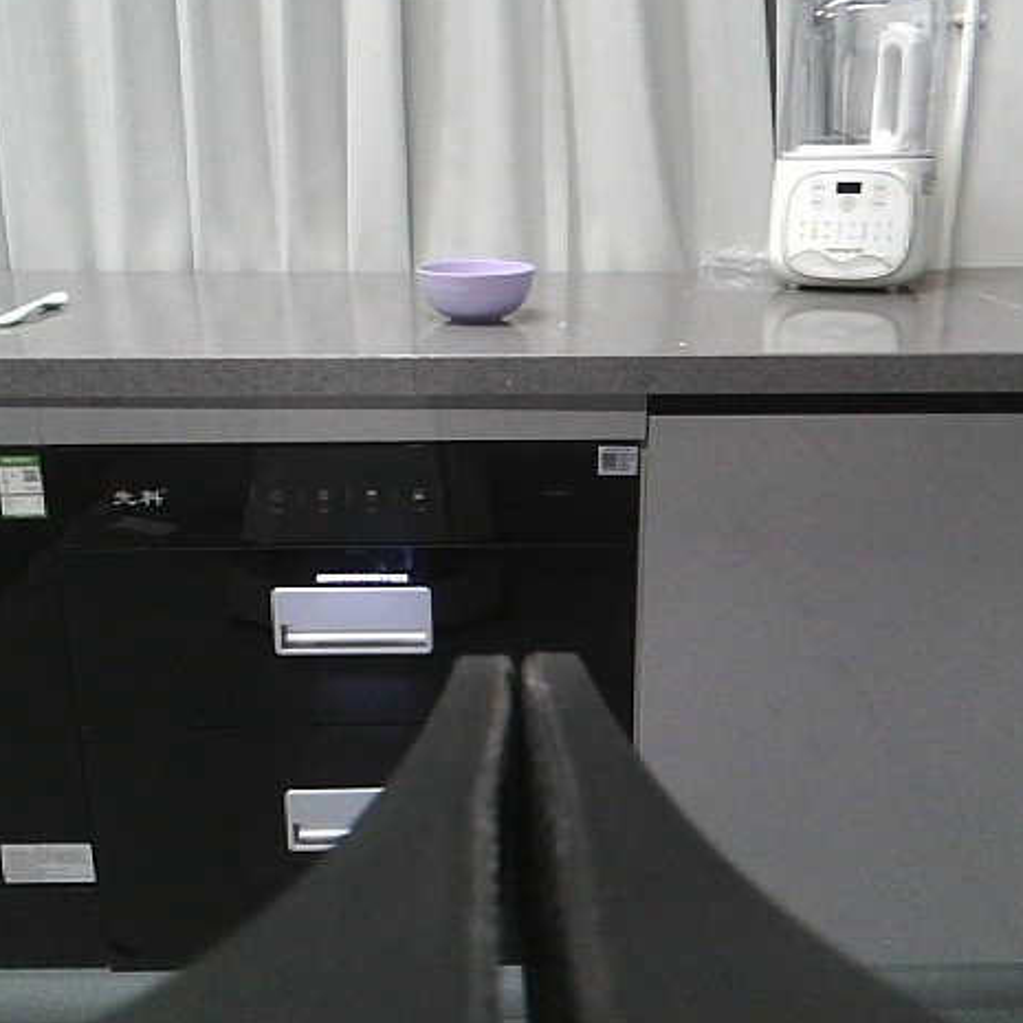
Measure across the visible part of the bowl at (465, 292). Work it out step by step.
Actual span: about 11.4 cm
Edges: (423, 292), (529, 292)
Apparent span = 529 - 423 = 106 px
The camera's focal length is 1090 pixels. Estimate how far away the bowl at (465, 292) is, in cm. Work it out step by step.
Distance = focal length * actual span / apparent span = 1090 * 11.4 / 106 = 117.2 cm
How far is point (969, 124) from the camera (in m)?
1.59
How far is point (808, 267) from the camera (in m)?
1.40
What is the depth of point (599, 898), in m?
0.07
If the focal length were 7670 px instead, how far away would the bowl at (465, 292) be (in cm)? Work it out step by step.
Distance = focal length * actual span / apparent span = 7670 * 11.4 / 106 = 824.9 cm
